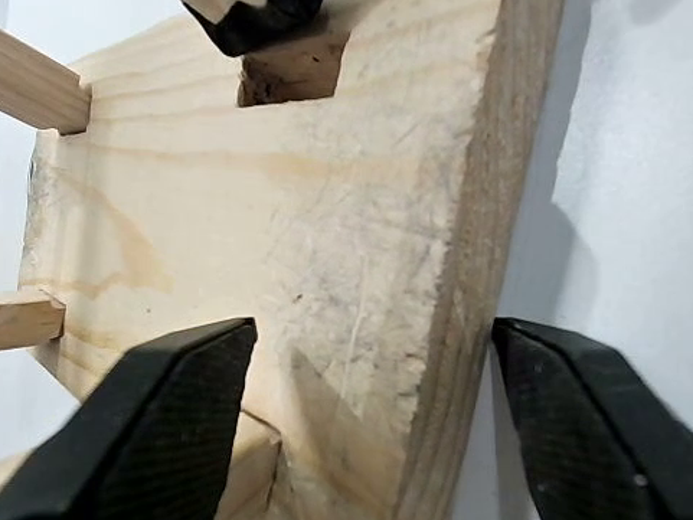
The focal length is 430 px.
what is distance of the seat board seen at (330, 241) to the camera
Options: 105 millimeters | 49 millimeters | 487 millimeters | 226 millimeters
105 millimeters
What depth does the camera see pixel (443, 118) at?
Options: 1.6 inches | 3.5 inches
3.5 inches
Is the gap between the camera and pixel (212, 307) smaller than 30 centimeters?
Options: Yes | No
Yes
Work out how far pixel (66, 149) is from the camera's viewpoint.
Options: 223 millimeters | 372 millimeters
223 millimeters
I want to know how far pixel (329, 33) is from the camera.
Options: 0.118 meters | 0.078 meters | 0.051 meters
0.118 meters
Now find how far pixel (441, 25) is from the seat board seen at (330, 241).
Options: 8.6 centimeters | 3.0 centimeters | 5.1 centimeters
5.1 centimeters
